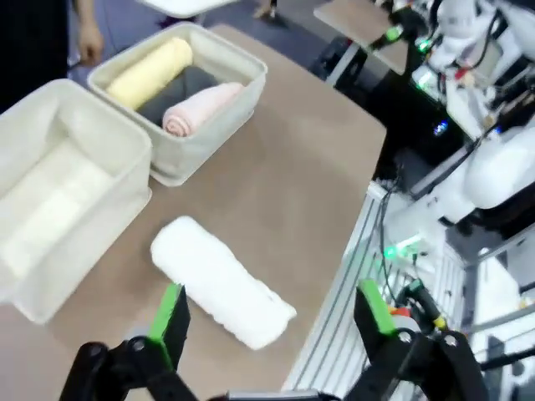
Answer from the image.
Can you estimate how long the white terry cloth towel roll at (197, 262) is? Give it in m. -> It's about 0.205 m long.
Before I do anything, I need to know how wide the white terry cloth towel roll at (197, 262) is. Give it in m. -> 0.077 m or so.
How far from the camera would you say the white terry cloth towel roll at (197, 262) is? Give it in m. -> Depth: 0.368 m.
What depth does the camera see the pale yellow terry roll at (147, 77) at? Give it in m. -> The depth is 0.460 m.
